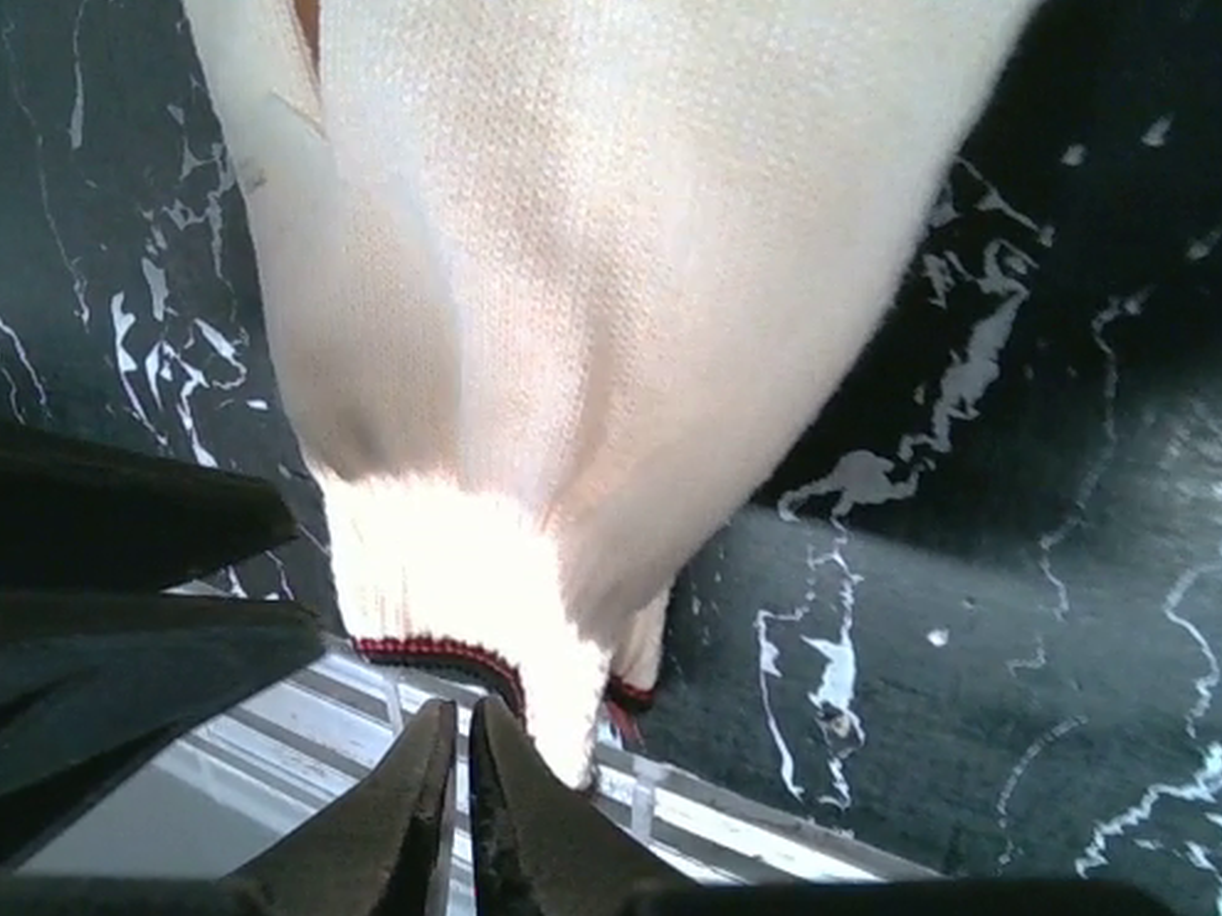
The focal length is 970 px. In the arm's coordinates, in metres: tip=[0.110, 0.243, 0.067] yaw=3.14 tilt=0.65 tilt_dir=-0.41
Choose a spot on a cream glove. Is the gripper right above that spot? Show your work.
Cream glove: at (586, 235)
Spot straight below the gripper: (548, 637)
Offset right in the picture ≈ -0.002 m
Offset up in the picture ≈ 0.065 m
Picture right, in the arm's axes = (cos(yaw), sin(yaw)) = (cos(3.14), sin(3.14)) = (-1.000, 0.002)
Picture up, in the arm's axes = (-sin(yaw), cos(yaw)) = (-0.002, -1.000)
Move = offset right * picture right + offset up * picture up = -0.002 * (-1.000, 0.002) + 0.065 * (-0.002, -1.000) = (0.002, -0.065) m
Target = tip + move = (0.110, 0.243) + (0.002, -0.065) = (0.112, 0.178) m
Distance to move = sqrt(0.002^2 + (-0.065)^2) = 0.065 m
Lined up (within 0.02 m)? 0.065 >= 0.02, so no
